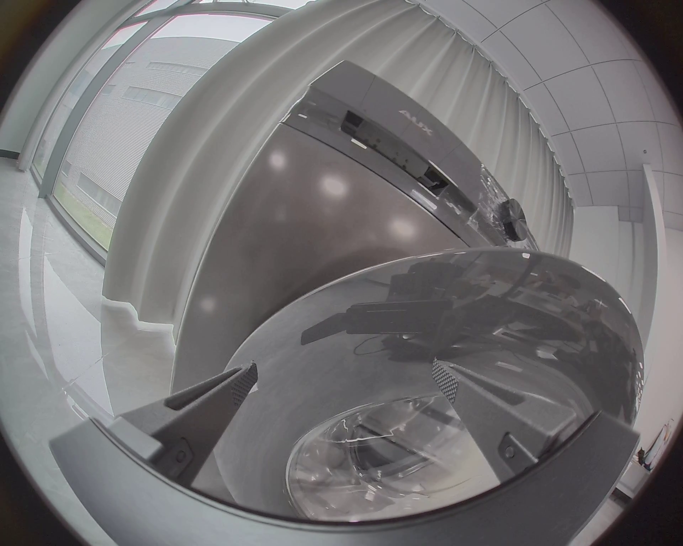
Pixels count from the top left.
Is the distance from the camera to the spot at (209, 199) smaller than the distance from the camera to the spot at (366, 154)? (Y/N)
N
Say the depth of the spot at (474, 179). Answer in a sentence.
The range from the camera to the spot at (474, 179) is 6.8 in.
I'd like to know the distance between the spot at (474, 179) and the spot at (425, 158). Answer in a sentence.
The estimated distance from the spot at (425, 158) to the spot at (474, 179) is 3.1 in.
